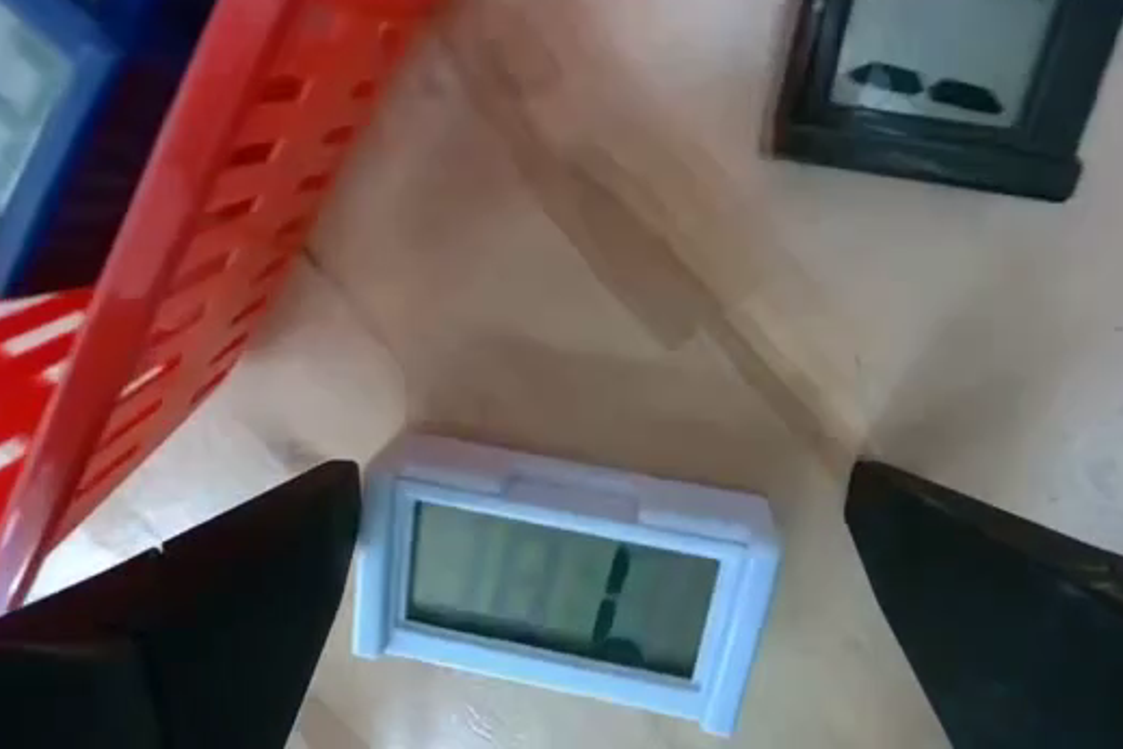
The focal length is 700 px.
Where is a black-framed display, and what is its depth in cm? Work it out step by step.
Location: (950, 70)
Edge pixels: (799, 39), (1099, 86)
Size in pixels = √((1099 - 799)² + (86 - 39)²) = 304 px
Real size ≈ 3.3 cm
Distance = focal length · real size / size in pixels = 700 · 3.3 / 304 = 7.6 cm
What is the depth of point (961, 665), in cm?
8.3
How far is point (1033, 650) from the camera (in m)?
0.073
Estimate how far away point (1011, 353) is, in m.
0.098
